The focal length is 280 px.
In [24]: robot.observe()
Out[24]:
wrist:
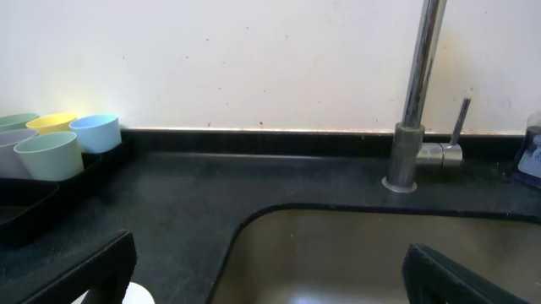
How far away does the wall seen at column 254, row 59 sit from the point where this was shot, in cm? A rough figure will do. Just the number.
45

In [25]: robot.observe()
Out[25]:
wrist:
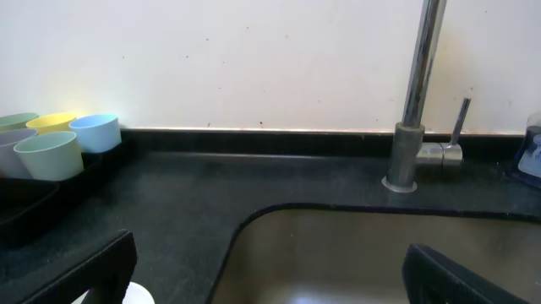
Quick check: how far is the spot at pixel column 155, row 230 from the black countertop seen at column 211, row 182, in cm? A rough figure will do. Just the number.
12

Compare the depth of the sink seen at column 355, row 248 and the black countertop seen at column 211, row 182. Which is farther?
black countertop

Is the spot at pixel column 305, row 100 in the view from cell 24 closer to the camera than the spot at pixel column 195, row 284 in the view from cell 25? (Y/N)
N

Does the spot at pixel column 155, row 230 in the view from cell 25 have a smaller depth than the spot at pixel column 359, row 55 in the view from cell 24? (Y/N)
Y

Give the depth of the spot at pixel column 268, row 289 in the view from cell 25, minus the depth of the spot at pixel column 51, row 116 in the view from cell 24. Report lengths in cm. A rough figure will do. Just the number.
-17

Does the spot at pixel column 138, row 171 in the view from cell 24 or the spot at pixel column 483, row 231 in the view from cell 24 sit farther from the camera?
spot at pixel column 138, row 171 in the view from cell 24

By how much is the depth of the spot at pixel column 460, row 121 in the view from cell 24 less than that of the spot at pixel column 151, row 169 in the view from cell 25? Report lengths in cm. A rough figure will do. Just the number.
12

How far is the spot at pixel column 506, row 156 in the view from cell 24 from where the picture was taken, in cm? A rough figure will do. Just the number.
47

